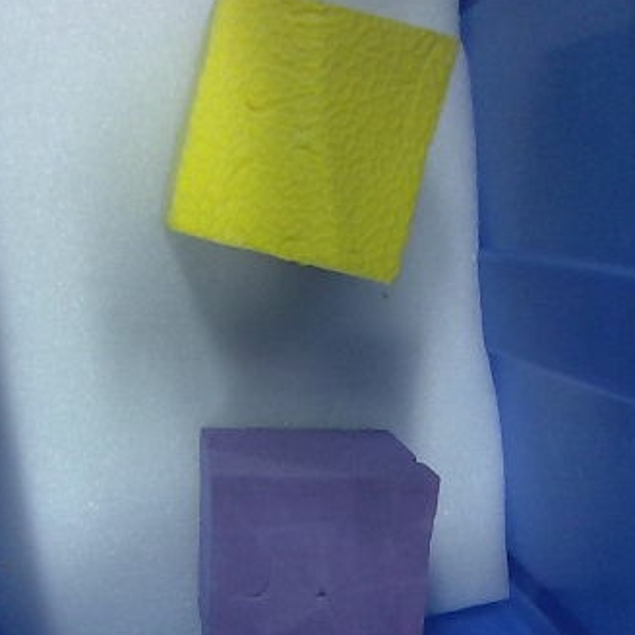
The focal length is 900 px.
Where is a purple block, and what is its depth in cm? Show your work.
Pixel: (316, 554)
Endpoints: (200, 559), (428, 559)
Size in the image = 428 - 200 = 228 px
Physical size ≈ 6.0 cm
Depth = focal length · physical size / size in the image = 900 · 6.0 / 228 = 23.7 cm
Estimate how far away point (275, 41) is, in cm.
20.7
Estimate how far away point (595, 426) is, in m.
0.227
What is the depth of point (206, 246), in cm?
27.0
